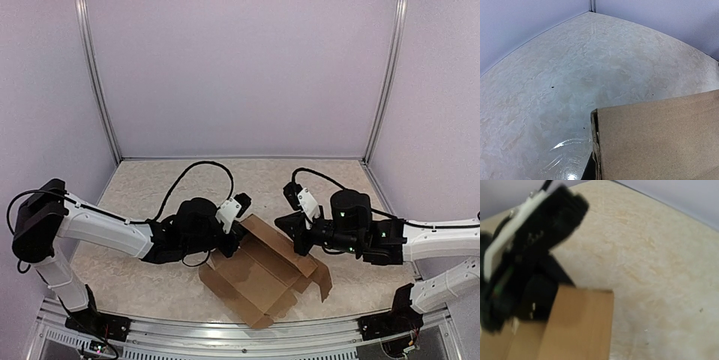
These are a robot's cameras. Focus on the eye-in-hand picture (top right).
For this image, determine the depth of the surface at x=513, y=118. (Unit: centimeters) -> Maybe 24.6 cm.
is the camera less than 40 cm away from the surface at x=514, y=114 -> yes
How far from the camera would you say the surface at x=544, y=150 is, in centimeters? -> Approximately 20.7 cm.
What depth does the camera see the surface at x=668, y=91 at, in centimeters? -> The camera is 28.3 cm from the surface at x=668, y=91.
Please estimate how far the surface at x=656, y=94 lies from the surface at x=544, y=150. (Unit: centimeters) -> They're about 25.9 cm apart.
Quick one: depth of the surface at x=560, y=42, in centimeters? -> About 42.7 cm.
